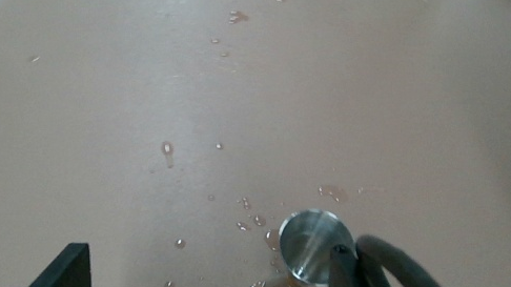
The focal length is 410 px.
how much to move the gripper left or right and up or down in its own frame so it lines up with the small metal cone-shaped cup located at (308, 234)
right 0.057 m; down 0.025 m

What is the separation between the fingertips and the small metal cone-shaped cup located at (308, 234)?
about 0.116 m

